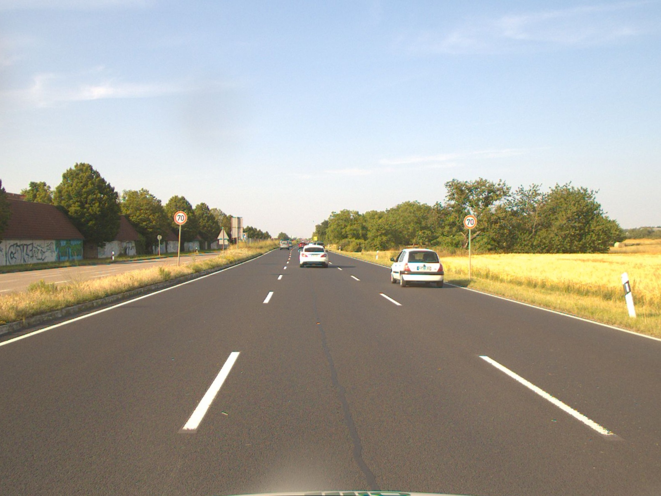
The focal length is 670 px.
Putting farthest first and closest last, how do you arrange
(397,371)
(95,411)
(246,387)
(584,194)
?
(584,194), (397,371), (246,387), (95,411)

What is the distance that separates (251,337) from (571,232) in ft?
214

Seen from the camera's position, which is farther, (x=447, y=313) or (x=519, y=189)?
(x=519, y=189)

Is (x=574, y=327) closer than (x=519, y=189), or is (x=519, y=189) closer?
(x=574, y=327)

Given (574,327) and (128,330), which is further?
(574,327)

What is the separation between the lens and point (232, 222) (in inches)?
3054

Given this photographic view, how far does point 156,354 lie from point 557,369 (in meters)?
5.40

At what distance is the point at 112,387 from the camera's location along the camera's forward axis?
719cm

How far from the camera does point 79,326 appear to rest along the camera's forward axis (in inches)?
480

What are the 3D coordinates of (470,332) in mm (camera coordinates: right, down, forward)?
(2515, 1456, 12041)

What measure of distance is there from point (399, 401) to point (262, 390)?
147 centimetres

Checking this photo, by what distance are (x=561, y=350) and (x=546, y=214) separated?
218 feet

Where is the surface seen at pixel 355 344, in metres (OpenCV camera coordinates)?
(0.39, 1.43, 10.35)

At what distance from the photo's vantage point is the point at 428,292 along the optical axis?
2213 cm

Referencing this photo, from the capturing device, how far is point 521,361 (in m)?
9.02

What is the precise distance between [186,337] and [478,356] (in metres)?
4.68

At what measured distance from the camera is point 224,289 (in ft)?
73.2

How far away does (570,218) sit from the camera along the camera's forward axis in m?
71.5

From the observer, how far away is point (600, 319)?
46.8 ft

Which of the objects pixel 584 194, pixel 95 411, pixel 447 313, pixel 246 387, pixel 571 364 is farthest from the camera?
pixel 584 194

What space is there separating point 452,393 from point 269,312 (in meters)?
8.47

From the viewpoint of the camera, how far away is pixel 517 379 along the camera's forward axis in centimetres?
789

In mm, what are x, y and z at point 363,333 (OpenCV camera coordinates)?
(573, 1416, 11665)
